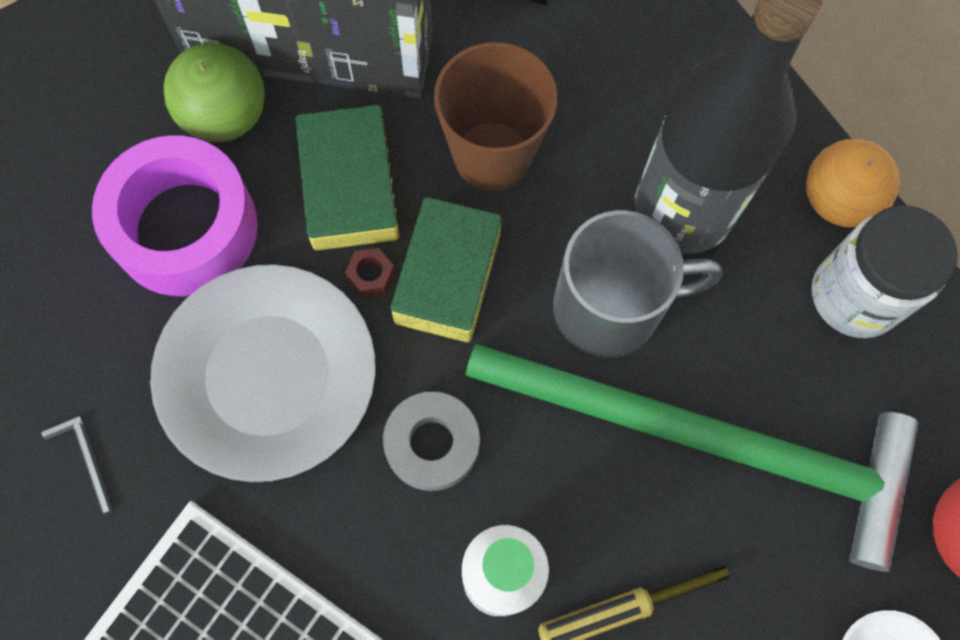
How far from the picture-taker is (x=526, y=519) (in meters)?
0.722

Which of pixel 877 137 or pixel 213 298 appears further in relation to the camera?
pixel 877 137

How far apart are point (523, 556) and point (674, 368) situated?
0.795 feet

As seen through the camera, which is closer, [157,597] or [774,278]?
[157,597]

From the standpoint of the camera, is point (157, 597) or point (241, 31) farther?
point (241, 31)

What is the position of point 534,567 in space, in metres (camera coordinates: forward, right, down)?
(0.593, 0.032, 0.147)

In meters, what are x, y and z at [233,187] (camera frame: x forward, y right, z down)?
(0.744, -0.184, -0.099)

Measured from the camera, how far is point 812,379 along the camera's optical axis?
0.756 m

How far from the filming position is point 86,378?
74.9 cm

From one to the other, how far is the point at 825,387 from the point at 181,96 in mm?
532

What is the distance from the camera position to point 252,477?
2.326 ft

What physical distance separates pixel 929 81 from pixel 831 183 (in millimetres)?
352

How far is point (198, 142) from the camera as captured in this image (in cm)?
75.5

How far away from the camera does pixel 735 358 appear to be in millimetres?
760

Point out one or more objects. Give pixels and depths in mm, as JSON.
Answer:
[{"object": "screwdriver", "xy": [621, 609], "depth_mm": 684}, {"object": "plate", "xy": [262, 373], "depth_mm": 747}]

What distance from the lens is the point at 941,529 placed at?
0.682 metres

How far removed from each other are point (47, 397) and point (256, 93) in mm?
278

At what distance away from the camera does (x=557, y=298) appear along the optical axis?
0.737 meters
